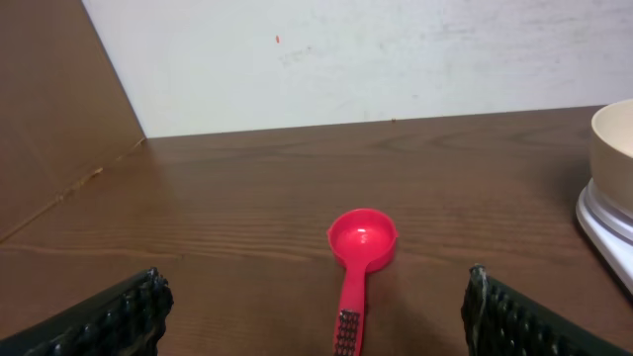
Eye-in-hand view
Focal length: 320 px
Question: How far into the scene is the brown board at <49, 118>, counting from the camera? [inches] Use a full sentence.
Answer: In this image, the depth of the brown board at <49, 118> is roughly 20.5 inches.

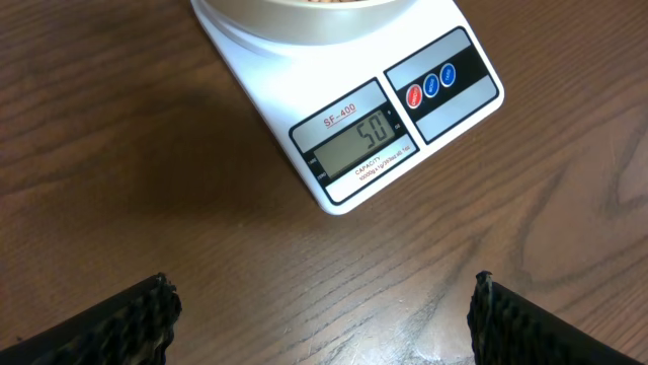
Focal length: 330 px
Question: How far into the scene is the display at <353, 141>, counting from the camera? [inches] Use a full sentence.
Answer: In this image, the depth of the display at <353, 141> is roughly 8.1 inches.

